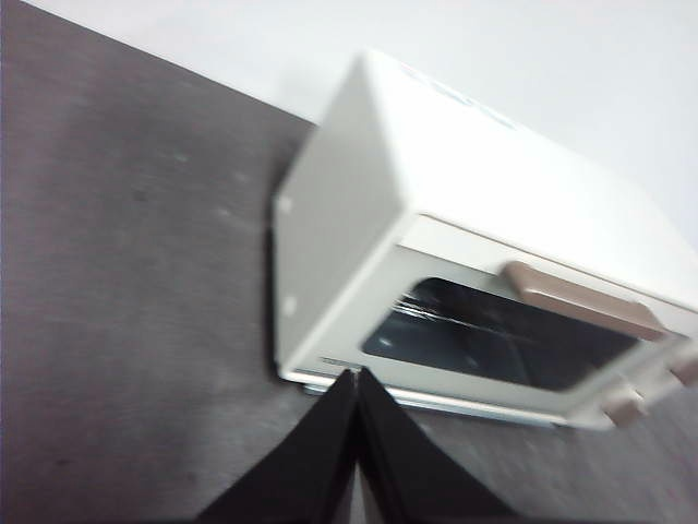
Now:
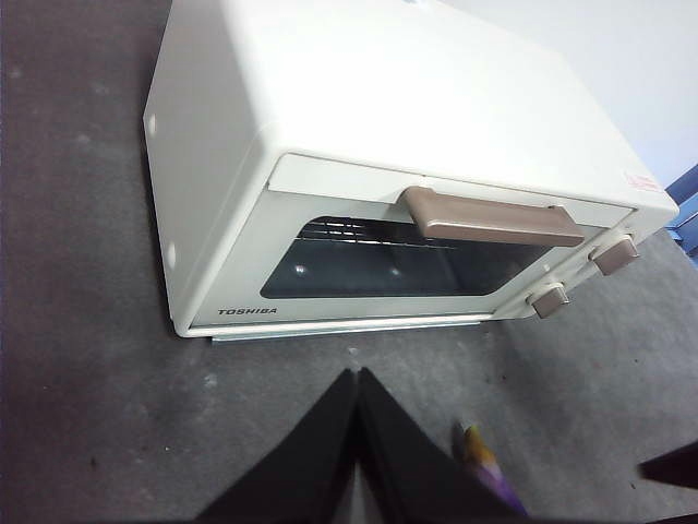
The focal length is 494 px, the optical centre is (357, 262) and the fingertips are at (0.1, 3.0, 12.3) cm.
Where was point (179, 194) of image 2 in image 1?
[305, 255]
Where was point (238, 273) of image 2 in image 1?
[349, 322]
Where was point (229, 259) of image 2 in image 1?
[347, 305]
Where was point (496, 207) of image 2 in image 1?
[587, 292]
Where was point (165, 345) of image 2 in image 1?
[264, 387]
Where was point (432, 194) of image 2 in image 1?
[532, 270]
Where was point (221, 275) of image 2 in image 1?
[336, 321]
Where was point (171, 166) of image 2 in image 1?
[301, 234]
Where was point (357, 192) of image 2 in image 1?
[468, 259]
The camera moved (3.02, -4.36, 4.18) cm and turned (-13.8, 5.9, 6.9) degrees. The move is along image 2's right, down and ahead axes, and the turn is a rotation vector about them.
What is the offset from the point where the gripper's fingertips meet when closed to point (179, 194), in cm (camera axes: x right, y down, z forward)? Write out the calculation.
In image 1: (305, 255)
Lens distortion: small
Corrected for the turn = (305, 255) rotated by (13.8, -5.9, -6.9) degrees = (242, 142)
Shift in x = 242 - 179 = 63 px
Pixels from centre = 242 - 357 = -115 px
Depth = (focal length * move right - pixels from centre * move ahead) / shift = (494 * 3.02 - (-115) * 4.18) / 63 = (1491.88 - (-480.7)) / 63 = 1972.58 / 63 = 31.3 cm
Right of the camera = (x - centre x) * depth / focal length = (179 - 357) * 31.3 / 494 = -11.3 cm
Down from the camera = (y - centre y) * depth / focal length = (194 - 262) * 31.3 / 494 = -4.3 cm
From the fingertips = (right, down, depth) - fingertips = (-11.3, -4.3, 31.3) - (0.1, 3.0, 12.3) = (-11.4, -7.3, 19.0) cm
Between the fingers? no
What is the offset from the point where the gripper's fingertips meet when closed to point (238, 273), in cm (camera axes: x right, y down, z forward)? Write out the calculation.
In image 1: (349, 322)
Lens distortion: small
Corrected for the turn = (349, 322) rotated by (13.8, -5.9, -6.9) degrees = (298, 206)
Shift in y = 206 - 273 = -67 px
Pixels from centre = 206 - 262 = -56 px
Depth = (focal length * move down - pixels from centre * move ahead) / shift = (494 * (-4.36) - (-56) * 4.18) / (-67) = (-2153.84 - (-234.08)) / (-67) = -1919.76 / (-67) = 28.7 cm
Right of the camera = (x - centre x) * depth / focal length = (238 - 357) * 28.7 / 494 = -6.9 cm
Down from the camera = (y - centre y) * depth / focal length = (273 - 262) * 28.7 / 494 = 0.6 cm
From the fingertips = (right, down, depth) - fingertips = (-6.9, 0.6, 28.7) - (0.1, 3.0, 12.3) = (-7.0, -2.4, 16.4) cm
Between the fingers? no
